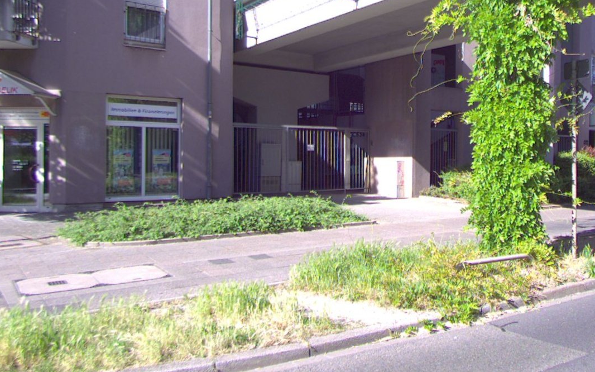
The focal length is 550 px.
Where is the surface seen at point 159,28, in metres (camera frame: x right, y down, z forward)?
(-3.57, -3.99, 14.95)

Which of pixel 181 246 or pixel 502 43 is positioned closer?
pixel 502 43

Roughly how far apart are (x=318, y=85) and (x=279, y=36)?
5263mm

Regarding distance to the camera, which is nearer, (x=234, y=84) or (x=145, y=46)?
(x=145, y=46)

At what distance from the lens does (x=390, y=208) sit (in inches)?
544

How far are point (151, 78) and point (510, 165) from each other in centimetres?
1041

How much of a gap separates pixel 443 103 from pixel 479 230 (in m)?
10.9

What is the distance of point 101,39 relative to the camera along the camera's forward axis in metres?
14.2

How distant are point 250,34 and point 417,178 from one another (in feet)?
21.6

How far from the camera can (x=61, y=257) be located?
809 cm

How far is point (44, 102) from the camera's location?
13.5 metres

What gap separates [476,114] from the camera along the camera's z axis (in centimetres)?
756

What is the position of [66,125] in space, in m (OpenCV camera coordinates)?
(-5.43, -1.40, 13.91)

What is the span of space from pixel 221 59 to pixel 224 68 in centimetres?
25

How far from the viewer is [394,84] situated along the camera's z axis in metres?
17.8

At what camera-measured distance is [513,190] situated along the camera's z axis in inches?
286

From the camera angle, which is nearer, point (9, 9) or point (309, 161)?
point (9, 9)

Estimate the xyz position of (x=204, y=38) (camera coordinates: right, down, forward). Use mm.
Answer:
(-2532, -3918, 15483)

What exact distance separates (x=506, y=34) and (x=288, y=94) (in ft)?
41.6

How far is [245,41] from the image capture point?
53.4ft

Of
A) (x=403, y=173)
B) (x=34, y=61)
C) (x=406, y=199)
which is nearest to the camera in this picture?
(x=34, y=61)

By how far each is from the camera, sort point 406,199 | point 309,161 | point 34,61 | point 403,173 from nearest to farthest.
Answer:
point 34,61, point 406,199, point 403,173, point 309,161

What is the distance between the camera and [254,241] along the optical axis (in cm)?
915
